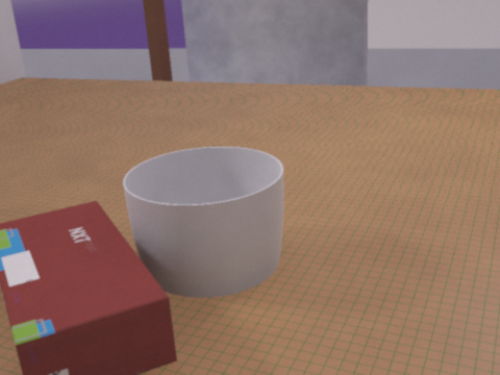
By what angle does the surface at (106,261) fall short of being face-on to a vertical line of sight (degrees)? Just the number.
0
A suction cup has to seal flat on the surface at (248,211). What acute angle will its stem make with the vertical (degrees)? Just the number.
89
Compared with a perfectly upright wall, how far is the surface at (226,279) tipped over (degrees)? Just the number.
8
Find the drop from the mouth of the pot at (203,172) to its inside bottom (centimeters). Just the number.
6
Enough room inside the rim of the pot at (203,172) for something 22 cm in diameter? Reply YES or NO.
NO
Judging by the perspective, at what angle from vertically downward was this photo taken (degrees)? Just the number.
68
